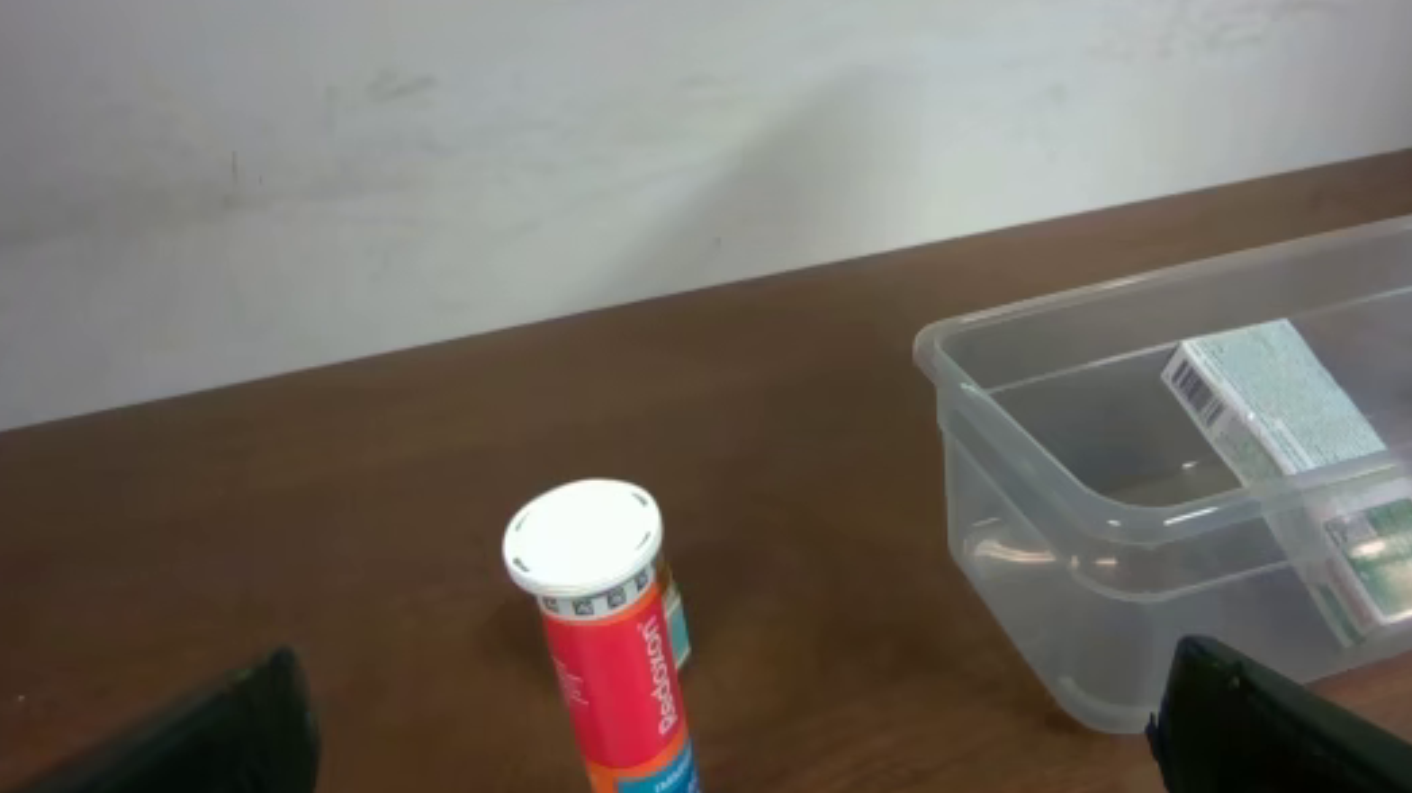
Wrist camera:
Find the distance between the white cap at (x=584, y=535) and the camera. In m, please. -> 0.183 m or so.
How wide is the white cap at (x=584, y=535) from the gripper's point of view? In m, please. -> 0.032 m or so.
